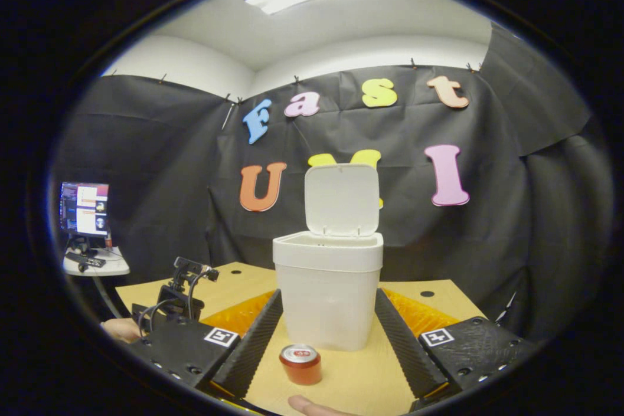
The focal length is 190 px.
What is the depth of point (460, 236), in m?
0.666
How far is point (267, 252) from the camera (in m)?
0.935
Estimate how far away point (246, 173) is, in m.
1.024
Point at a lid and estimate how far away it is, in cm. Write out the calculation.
Location: (341, 183)
Edges: (305, 200), (378, 200)
Apparent size = 378 - 305 = 73 px
Real size: about 19.0 cm
Distance = focal length * real size / apparent size = 190 * 19.0 / 73 = 49.5 cm
